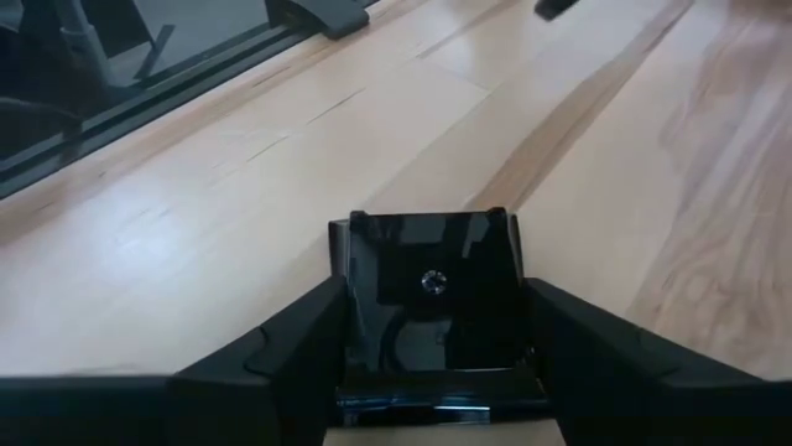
Find the depth of the small square black plate at 431,291.
Options: 229 millimetres | 107 millimetres
=> 107 millimetres
